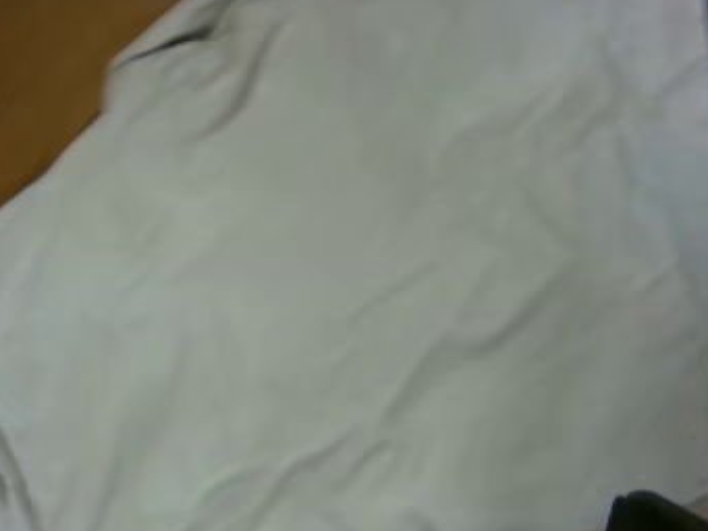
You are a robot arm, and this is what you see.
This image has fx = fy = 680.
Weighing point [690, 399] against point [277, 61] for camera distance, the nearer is point [690, 399].
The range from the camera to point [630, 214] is thirty centimetres.
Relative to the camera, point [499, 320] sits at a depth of thirty-three centimetres.
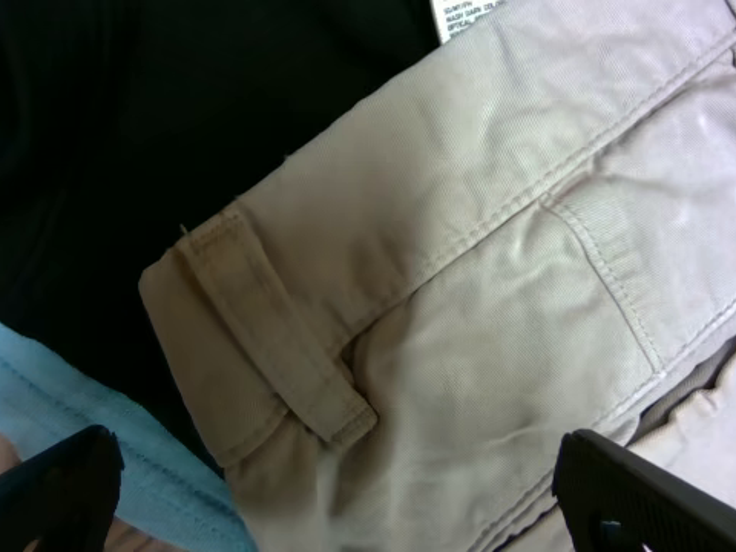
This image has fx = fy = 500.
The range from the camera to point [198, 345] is nine centimetres.
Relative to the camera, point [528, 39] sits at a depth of eleven centimetres.
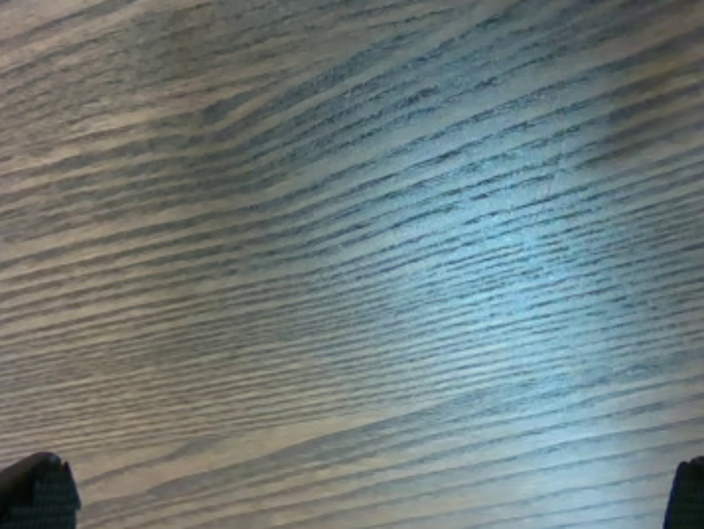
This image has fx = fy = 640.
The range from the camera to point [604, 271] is thirteen centimetres.
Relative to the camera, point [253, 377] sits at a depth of seventeen centimetres.
